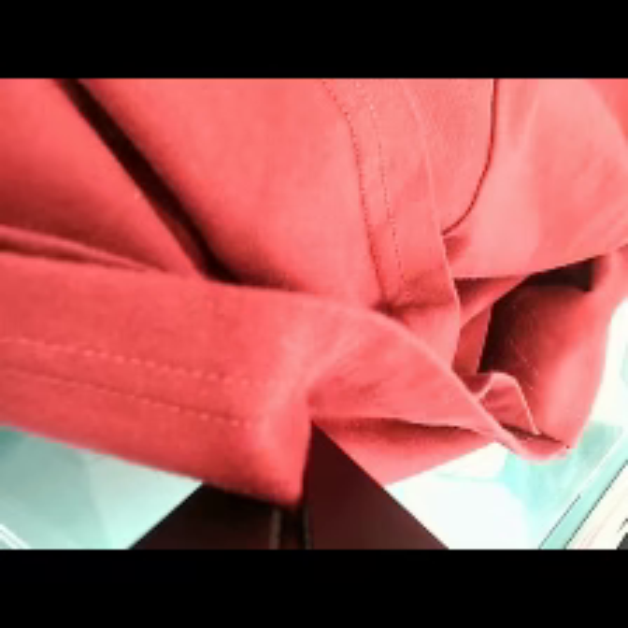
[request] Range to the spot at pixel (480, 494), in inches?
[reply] 13.3
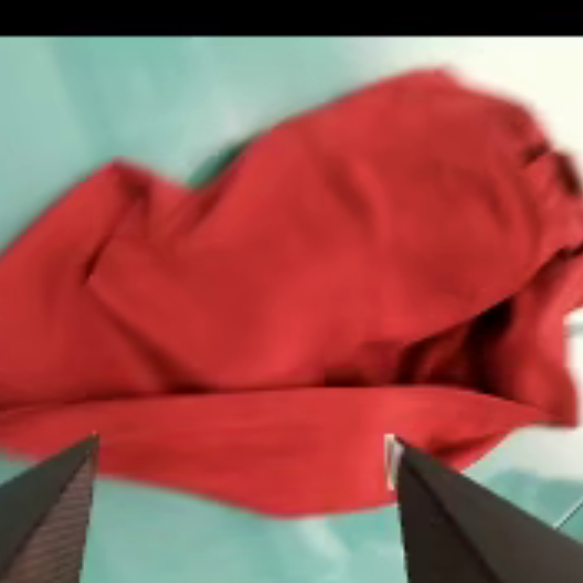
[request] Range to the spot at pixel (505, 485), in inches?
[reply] 19.7
